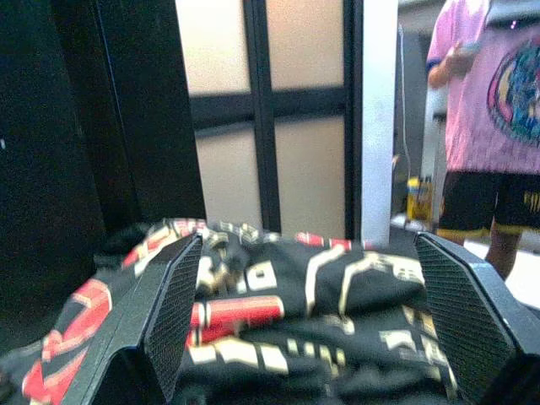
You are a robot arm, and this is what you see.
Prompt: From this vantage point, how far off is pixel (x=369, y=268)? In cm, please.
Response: 23.7

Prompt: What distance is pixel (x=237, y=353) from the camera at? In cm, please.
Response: 17.3

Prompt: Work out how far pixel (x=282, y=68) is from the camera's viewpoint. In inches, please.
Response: 33.6

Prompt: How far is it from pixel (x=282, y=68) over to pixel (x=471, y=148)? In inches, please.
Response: 26.3

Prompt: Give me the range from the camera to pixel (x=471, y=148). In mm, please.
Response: 1071

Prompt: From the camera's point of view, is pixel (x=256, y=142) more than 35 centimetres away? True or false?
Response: True

